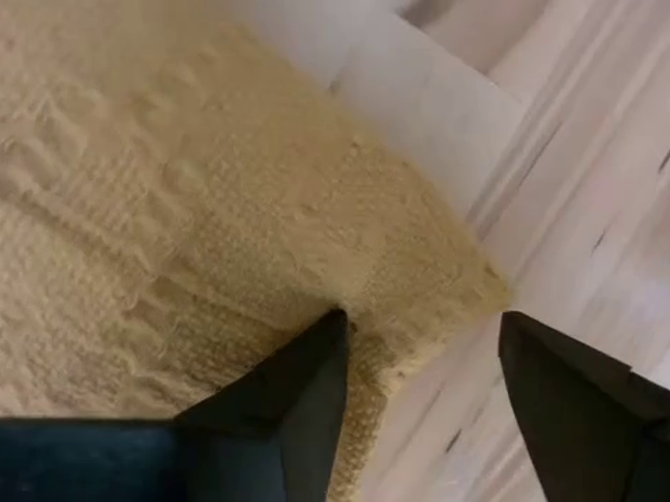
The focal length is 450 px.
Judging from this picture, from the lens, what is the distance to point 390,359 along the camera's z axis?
11.4 cm

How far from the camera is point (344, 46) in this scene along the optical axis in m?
0.102

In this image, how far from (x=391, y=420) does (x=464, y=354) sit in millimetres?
26

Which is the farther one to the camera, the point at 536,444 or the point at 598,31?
the point at 598,31

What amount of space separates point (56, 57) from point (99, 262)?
4.2cm

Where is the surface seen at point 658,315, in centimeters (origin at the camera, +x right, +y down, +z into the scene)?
(9.4, 1.9, 12.3)

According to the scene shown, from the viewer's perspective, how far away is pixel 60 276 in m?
0.100

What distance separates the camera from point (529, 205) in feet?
0.370

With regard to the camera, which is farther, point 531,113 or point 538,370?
point 531,113

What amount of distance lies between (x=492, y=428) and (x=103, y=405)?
10.0 cm

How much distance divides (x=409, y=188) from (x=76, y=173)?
0.072m

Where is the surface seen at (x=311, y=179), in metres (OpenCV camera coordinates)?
(-0.005, -0.016, 0.102)

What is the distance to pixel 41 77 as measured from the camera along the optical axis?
0.094 metres

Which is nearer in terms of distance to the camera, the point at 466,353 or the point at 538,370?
the point at 538,370

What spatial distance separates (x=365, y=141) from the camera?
0.339ft

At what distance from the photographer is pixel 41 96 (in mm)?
95

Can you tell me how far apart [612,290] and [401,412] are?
2.66 inches

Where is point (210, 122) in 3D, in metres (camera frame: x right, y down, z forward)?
(-0.026, -0.027, 0.098)

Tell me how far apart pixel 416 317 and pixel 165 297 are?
0.060 m

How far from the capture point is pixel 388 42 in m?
0.103

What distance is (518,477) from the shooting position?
12.8 centimetres
